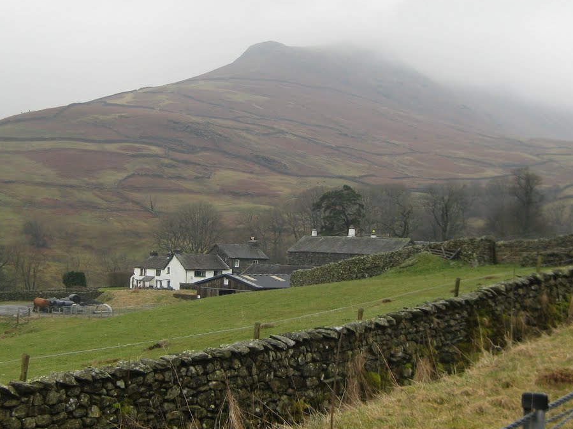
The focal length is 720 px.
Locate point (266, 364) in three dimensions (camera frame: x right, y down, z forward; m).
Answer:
(-0.30, 2.24, 10.91)

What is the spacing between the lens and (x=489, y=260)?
1384 inches

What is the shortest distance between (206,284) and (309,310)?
5158cm

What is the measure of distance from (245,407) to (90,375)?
240cm

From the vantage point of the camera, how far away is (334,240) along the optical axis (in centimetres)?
8029

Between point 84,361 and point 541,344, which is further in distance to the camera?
point 84,361

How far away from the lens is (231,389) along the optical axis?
34.3 feet

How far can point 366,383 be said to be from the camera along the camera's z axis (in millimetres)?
11783

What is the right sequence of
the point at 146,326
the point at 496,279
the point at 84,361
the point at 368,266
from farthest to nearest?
the point at 368,266 > the point at 146,326 > the point at 496,279 > the point at 84,361

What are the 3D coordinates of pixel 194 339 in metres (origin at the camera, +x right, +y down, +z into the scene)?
(-3.09, 4.21, 24.38)

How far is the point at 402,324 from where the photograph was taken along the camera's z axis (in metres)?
13.1

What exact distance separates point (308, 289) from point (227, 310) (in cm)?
634

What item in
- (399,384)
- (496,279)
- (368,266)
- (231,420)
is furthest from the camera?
(368,266)

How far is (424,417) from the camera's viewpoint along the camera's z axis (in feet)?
30.7

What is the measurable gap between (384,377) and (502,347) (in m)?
3.33

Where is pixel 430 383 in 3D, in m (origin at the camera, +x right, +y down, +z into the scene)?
(2.34, 2.75, 12.00)

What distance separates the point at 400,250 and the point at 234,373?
3093 cm

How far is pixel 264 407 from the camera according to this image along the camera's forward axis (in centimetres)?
1081

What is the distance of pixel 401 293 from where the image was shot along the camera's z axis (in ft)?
92.0

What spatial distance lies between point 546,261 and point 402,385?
883 inches

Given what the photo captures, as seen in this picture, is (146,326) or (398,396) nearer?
(398,396)

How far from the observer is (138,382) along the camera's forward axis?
32.0 feet

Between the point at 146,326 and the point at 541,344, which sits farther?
the point at 146,326
